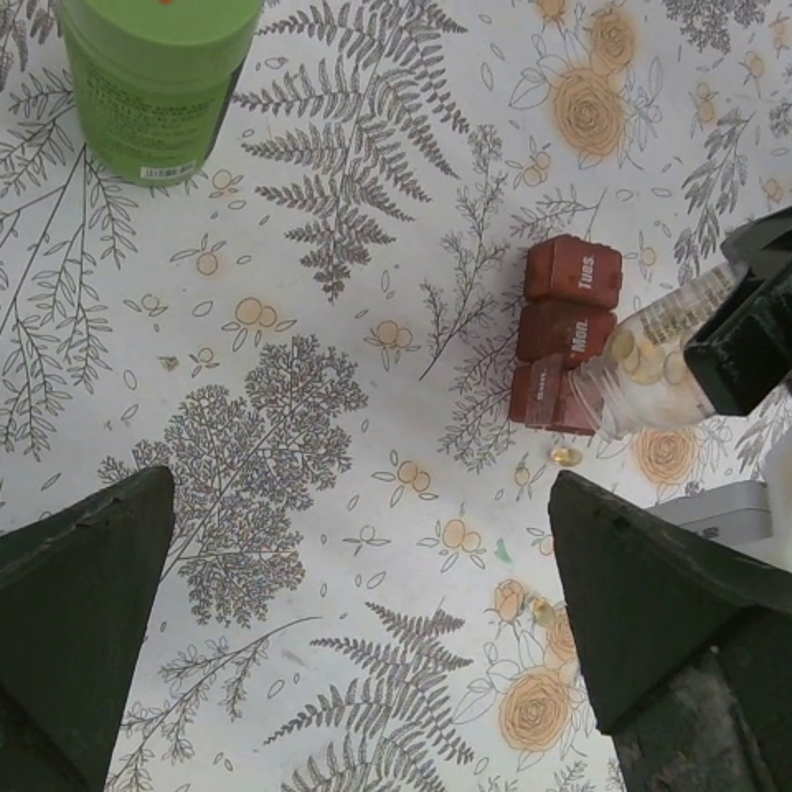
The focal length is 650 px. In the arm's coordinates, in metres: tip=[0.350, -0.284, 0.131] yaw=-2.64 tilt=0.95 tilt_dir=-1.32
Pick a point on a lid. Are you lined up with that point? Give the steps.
Lid: pixel (170, 42)
Where the gripper would land if lowered straight down: (260, 460)
Offset right in the picture ≈ -0.044 m
Offset up in the picture ≈ 0.101 m
Picture right, in the arm's axes = (cos(yaw), sin(yaw)) = (cos(-2.64), sin(-2.64)) = (-0.877, -0.481)
Picture up, in the arm's axes = (-sin(yaw), cos(yaw)) = (0.481, -0.877)
Move = offset right × picture right + offset up × picture up = -0.044 × (-0.877, -0.481) + 0.101 × (0.481, -0.877) = (0.087, -0.067) m
Goal = tip + move = (0.350, -0.284) + (0.087, -0.067) = (0.437, -0.351) m
Length of the move = √(0.087² + (-0.067)²) = 0.110 m
Lined up (within 0.02 m)? 0.110 ≥ 0.02, so no
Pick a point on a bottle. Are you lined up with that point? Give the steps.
Bottle: pixel (639, 386)
Where the gripper would land if lowered straight down: (260, 460)
Offset right in the picture ≈ 0.134 m
Offset up in the picture ≈ 0.032 m
Picture right, in the arm's axes = (cos(yaw), sin(yaw)) = (cos(-2.64), sin(-2.64)) = (-0.877, -0.481)
Picture up, in the arm's axes = (-sin(yaw), cos(yaw)) = (0.481, -0.877)
Move = offset right × picture right + offset up × picture up = 0.134 × (-0.877, -0.481) + 0.032 × (0.481, -0.877) = (-0.102, -0.093) m
Goal = tip + move = (0.350, -0.284) + (-0.102, -0.093) = (0.248, -0.377) m
Length of the move = √((-0.102)² + (-0.093)²) = 0.138 m
Lined up (within 0.02 m)? 0.138 ≥ 0.02, so no
